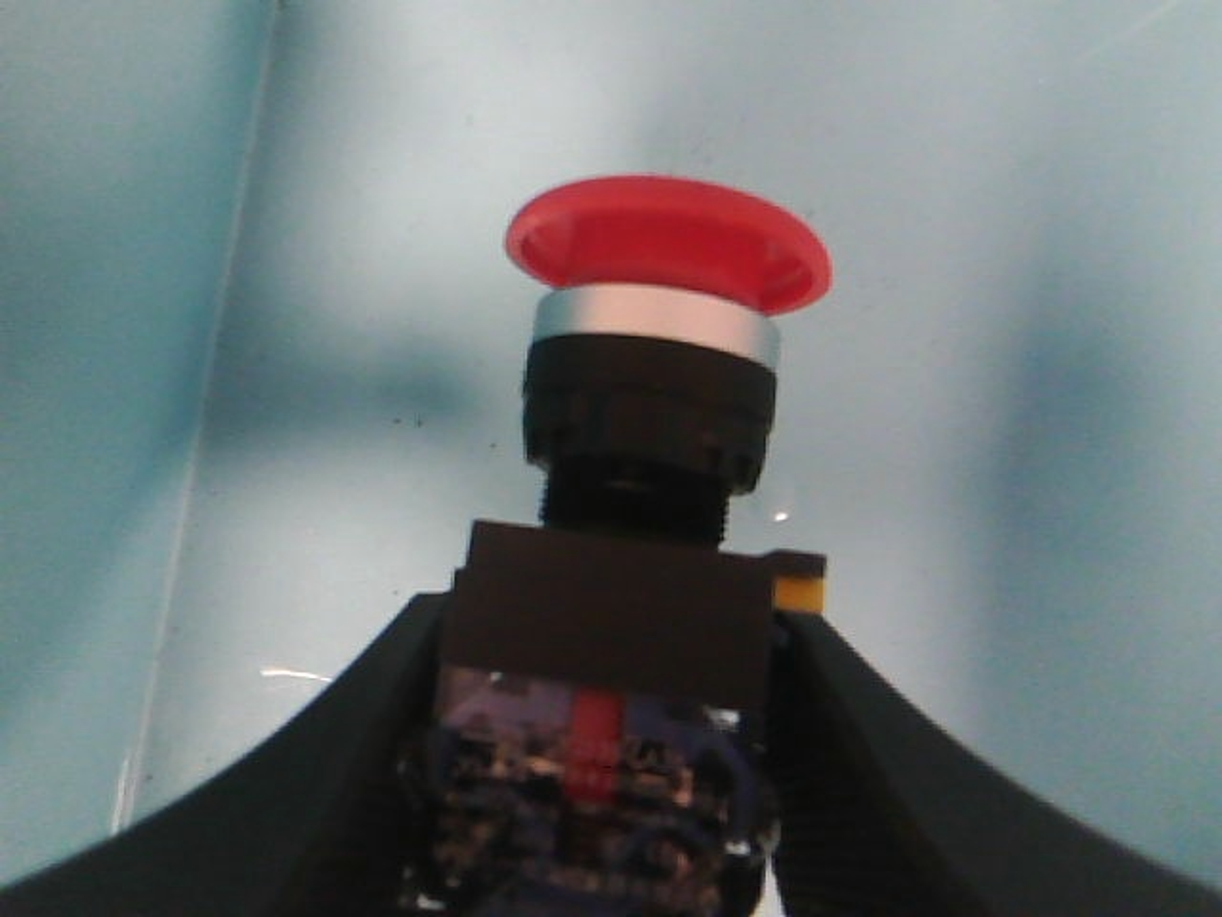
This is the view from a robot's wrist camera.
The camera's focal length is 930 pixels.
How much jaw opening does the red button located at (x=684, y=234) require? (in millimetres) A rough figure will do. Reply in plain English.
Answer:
The true width of the red button located at (x=684, y=234) is 11 mm.
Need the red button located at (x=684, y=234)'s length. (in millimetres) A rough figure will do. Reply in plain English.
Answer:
At full length, the red button located at (x=684, y=234) measures close to 37 mm.
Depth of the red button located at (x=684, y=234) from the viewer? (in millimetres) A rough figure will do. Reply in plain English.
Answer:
The red button located at (x=684, y=234) has a depth from the camera of 104 mm.
